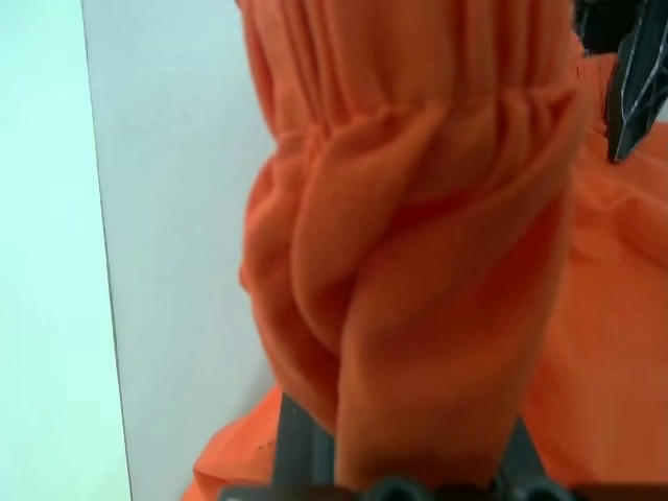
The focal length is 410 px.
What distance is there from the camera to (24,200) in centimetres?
30.5

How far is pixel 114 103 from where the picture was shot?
30.9cm

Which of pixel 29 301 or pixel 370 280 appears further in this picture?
pixel 29 301

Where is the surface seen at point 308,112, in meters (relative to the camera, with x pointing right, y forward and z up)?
(-0.004, 0.057, 0.019)

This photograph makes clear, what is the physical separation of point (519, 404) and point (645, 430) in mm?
103

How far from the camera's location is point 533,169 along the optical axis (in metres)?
0.056

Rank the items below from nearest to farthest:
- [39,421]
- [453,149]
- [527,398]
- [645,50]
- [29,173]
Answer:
[453,149] < [527,398] < [645,50] < [39,421] < [29,173]

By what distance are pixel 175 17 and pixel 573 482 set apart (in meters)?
0.380

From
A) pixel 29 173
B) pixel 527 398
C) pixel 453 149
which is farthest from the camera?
pixel 29 173

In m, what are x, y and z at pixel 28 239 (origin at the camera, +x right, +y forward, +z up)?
(-0.221, 0.293, 0.008)

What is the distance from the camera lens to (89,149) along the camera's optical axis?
30.2 centimetres

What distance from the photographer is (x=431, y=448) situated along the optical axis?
0.061 meters

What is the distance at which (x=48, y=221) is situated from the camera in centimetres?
29.3

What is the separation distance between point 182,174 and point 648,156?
253mm

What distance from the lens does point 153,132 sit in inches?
11.44

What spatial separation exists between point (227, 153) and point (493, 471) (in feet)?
0.810

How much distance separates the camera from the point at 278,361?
6.8 cm

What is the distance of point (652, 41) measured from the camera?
0.171 metres

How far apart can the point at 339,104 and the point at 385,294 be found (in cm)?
2.7

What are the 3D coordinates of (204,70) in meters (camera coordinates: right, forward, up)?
(-0.094, 0.296, 0.131)

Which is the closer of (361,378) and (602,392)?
(361,378)

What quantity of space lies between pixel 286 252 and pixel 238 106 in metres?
0.244

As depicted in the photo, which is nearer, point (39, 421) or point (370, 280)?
point (370, 280)
